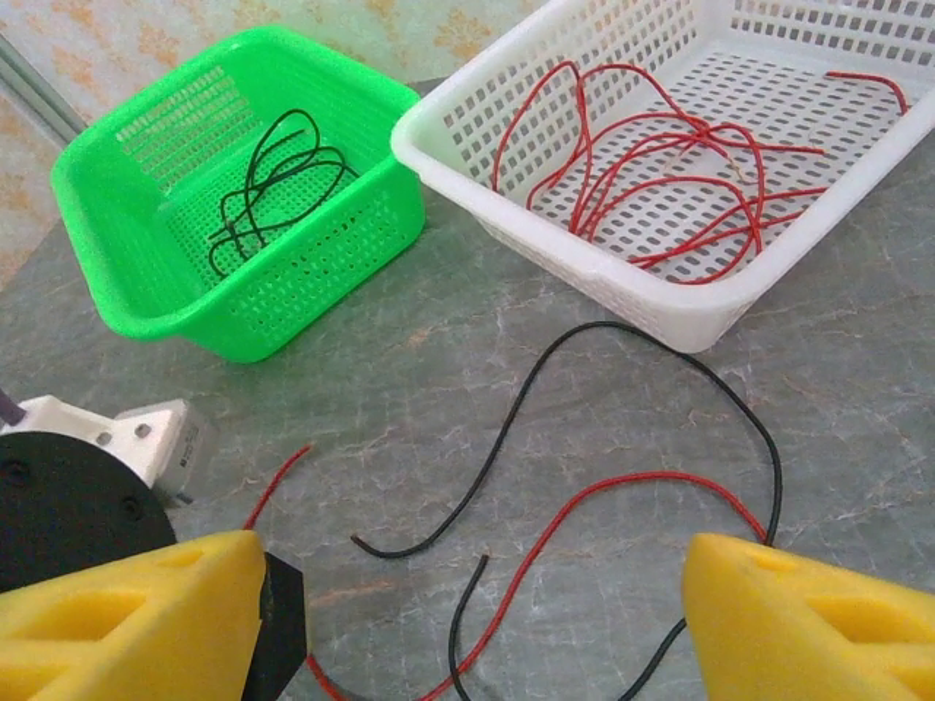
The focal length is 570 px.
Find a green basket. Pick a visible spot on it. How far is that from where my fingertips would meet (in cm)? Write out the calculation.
Where the fingertips would meet: pixel (475, 560), depth ~ 9.3 cm
Green basket: pixel (336, 247), depth ~ 40.4 cm
Ahead = object depth - fingertip depth = 40.4 - 9.3 = 31.1 cm
Right of the fingertips ~ -9.7 cm
Down from the fingertips ~ -10.5 cm
Straight-line distance = sqrt(ahead**2 + right**2 + down**2) = sqrt(31.1**2 + (-9.7)**2 + (-10.5)**2) = 34.2 cm
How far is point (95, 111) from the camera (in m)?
0.753
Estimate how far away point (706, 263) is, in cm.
36.4
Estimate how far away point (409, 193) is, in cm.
41.9
